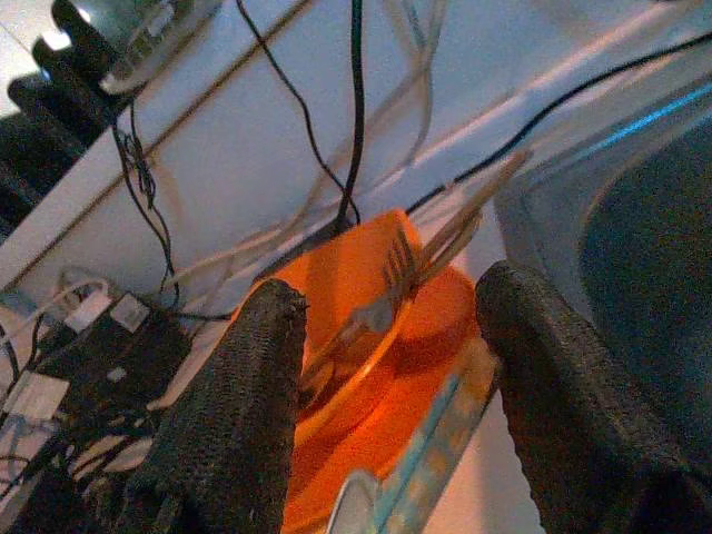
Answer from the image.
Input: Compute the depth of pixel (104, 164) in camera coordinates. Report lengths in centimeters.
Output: about 43cm
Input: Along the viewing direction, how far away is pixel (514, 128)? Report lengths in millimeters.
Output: about 381mm
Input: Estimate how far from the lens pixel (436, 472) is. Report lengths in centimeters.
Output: about 8cm
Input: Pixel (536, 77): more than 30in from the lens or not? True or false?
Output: false
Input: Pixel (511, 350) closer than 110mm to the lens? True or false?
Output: true
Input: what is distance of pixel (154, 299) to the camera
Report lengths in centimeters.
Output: about 55cm
